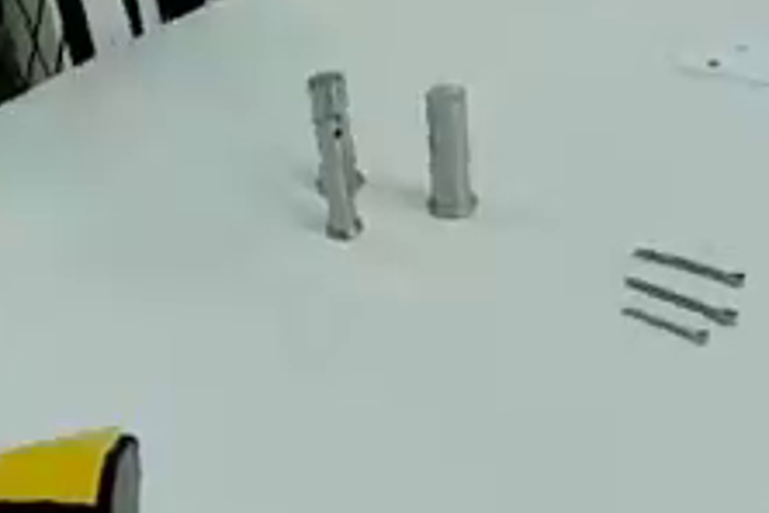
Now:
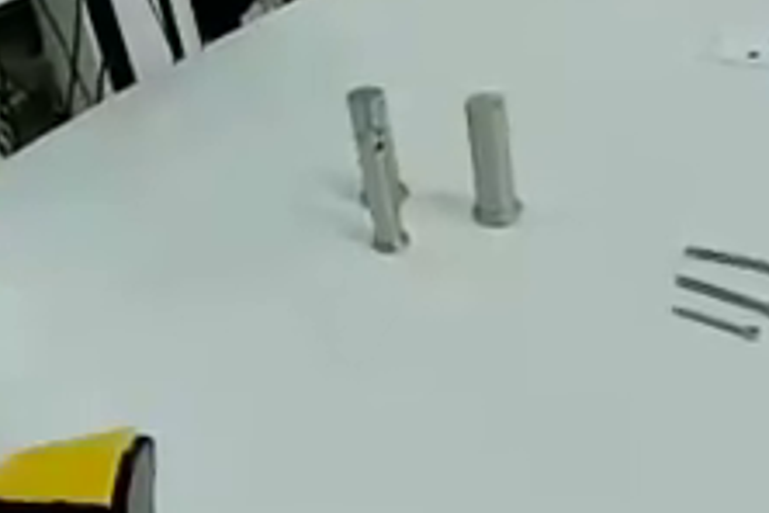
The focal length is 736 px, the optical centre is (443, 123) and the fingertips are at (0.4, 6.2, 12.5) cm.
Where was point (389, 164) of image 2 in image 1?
[346, 151]
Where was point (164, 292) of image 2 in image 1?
[124, 273]
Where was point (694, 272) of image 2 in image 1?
[644, 274]
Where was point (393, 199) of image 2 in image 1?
[348, 186]
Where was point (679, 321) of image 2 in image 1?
[629, 323]
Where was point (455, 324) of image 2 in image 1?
[410, 316]
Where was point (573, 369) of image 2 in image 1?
[526, 366]
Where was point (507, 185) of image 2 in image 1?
[463, 178]
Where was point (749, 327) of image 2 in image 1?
[699, 331]
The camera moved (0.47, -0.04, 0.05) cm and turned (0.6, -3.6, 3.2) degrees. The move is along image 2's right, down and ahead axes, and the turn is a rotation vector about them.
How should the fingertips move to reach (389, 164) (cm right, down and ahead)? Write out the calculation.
Match in image 1: (346, 151)
Lens distortion: small
Without the rotation = (346, 151) rotated by (-0.6, 3.6, -3.2) degrees = (395, 163)
Shift in x = 395 - 389 = 6 px, too small to triangulate
Depth ≈ 37.0 cm
Right of the camera = (x - centre x) × depth / focal length = (389 - 443) × 37.0 / 736 = -2.7 cm
Down from the camera = (y - centre y) × depth / focal length = (164 - 123) × 37.0 / 736 = 2.1 cm
Offset = (right, down, depth) - fingertips = (-2.7, 2.1, 37.0) - (0.4, 6.2, 12.5) = (-3.1, -4.1, 24.5) cm
Between the fingers? no
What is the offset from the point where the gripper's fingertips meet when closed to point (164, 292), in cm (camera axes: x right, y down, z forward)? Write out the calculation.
Match in image 1: (124, 273)
Lens distortion: too large to triangulate
Depth ≈ 34.3 cm
Right of the camera ≈ -14.0 cm
Down from the camera ≈ 8.5 cm
Offset = (right, down, depth) - fingertips = (-14.0, 8.5, 34.3) - (0.4, 6.2, 12.5) = (-14.4, 2.3, 21.8) cm
Between the fingers? no
